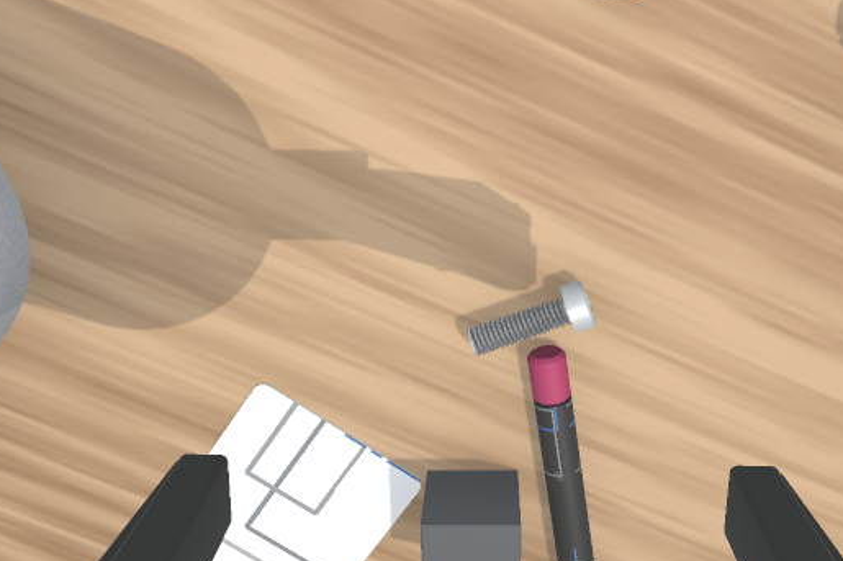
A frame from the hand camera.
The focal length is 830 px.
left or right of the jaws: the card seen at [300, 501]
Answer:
left
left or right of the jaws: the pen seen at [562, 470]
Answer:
right
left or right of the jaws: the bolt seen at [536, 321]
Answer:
right
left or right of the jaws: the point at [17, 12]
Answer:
left
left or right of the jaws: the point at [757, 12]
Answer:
right
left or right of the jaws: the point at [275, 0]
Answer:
left
